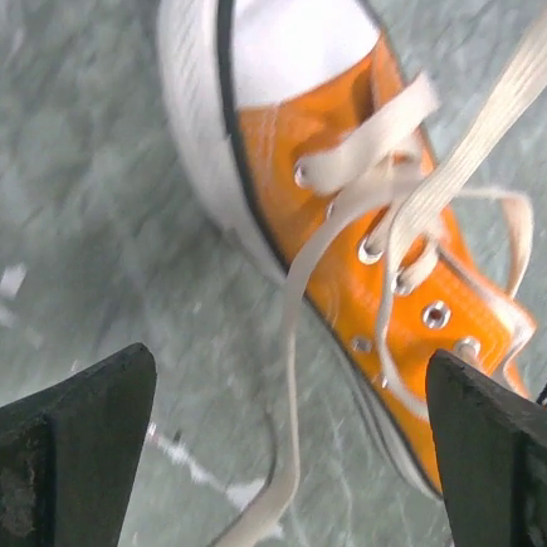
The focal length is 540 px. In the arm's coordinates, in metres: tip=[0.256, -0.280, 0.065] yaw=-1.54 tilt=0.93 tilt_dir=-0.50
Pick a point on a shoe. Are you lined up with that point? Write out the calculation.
Shoe: pixel (351, 259)
Where the gripper would land if lowered straight down: (202, 323)
Gap right in the picture ≈ 0.034 m
Gap up in the picture ≈ 0.025 m
Picture right, in the arm's axes = (cos(yaw), sin(yaw)) = (cos(-1.54), sin(-1.54)) = (0.031, -1.000)
Picture up, in the arm's axes = (-sin(yaw), cos(yaw)) = (1.000, 0.031)
Move = gap right * picture right + gap up * picture up = 0.034 * (0.031, -1.000) + 0.025 * (1.000, 0.031) = (0.026, -0.033) m
Target = tip + move = (0.256, -0.280) + (0.026, -0.033) = (0.282, -0.313) m
Distance to move = sqrt(0.026^2 + (-0.033)^2) = 0.042 m
Lined up (within 0.02 m)? 0.042 >= 0.02, so no
